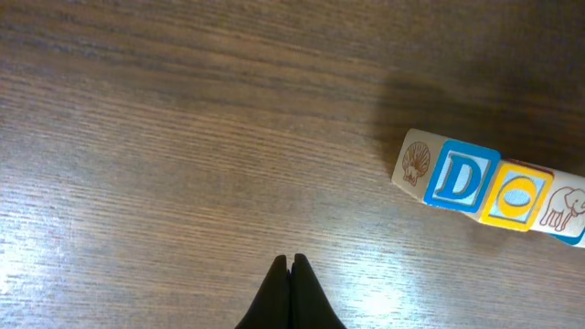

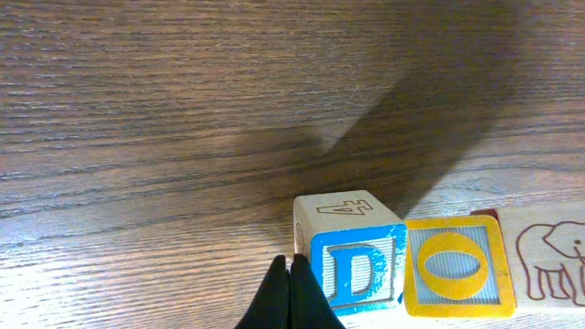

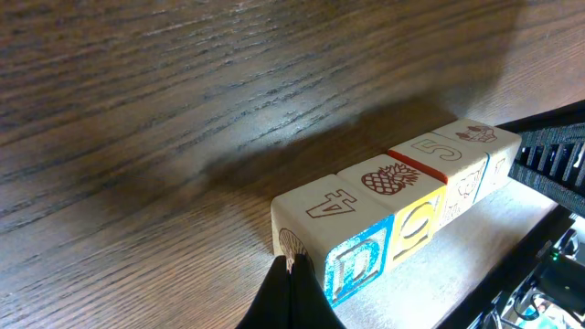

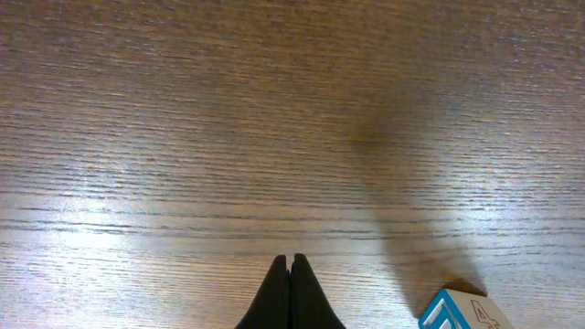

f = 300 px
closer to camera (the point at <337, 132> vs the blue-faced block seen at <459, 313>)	the point at <337, 132>
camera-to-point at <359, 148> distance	12.3 centimetres
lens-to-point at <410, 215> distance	13.8 centimetres
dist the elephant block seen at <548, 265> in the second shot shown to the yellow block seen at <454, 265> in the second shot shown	3.0 centimetres
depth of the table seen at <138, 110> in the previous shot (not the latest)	6.9 centimetres
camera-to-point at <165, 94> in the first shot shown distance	13.2 centimetres
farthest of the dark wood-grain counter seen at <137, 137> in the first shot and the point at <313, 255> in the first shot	the point at <313, 255> in the first shot
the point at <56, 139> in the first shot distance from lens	13.0 centimetres
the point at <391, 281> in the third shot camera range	20.3 centimetres
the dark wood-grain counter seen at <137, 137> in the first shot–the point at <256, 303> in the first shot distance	10.3 centimetres
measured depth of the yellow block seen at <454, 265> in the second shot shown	9.9 centimetres
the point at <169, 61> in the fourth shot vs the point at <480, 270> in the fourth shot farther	the point at <480, 270> in the fourth shot
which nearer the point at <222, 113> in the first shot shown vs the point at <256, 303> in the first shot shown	the point at <256, 303> in the first shot shown
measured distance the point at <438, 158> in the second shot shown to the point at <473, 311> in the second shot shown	6.0 centimetres
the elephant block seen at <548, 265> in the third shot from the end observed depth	9.6 centimetres
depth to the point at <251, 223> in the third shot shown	10.4 centimetres
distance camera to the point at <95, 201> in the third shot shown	7.1 centimetres
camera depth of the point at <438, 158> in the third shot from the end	12.6 centimetres
